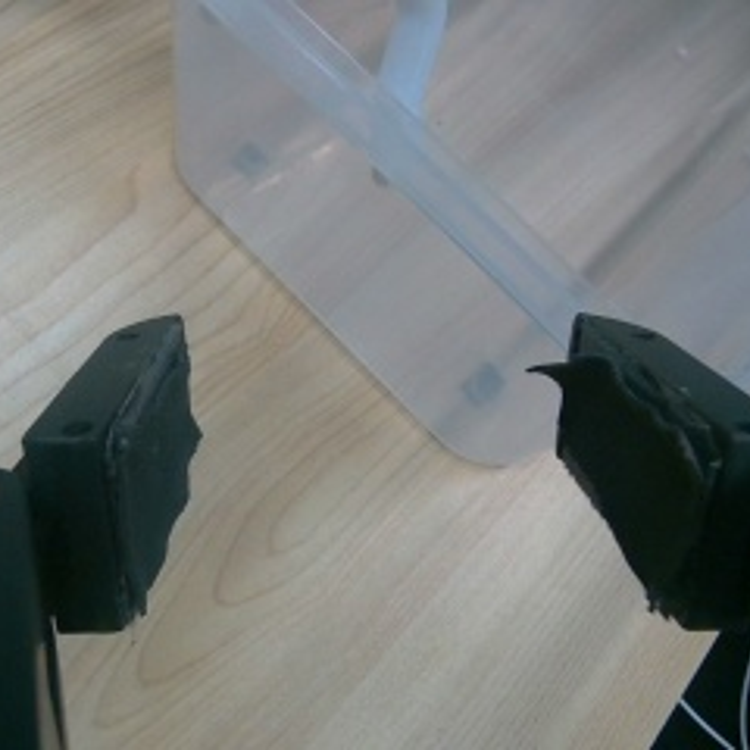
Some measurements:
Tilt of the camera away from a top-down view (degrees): 25
